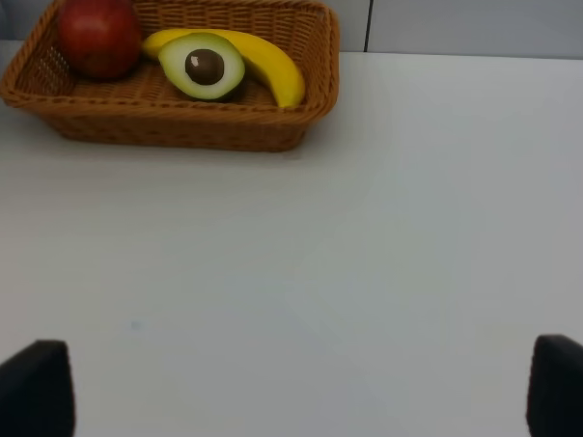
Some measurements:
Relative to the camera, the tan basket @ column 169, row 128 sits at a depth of 51.7 centimeters.
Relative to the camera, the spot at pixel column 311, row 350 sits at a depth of 41.2 centimeters.
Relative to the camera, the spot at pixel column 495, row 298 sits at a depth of 44.7 centimeters.
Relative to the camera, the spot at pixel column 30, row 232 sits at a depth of 48.1 centimeters.
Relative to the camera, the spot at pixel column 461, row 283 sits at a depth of 45.5 centimeters.
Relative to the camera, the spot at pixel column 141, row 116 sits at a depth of 48.8 centimeters.
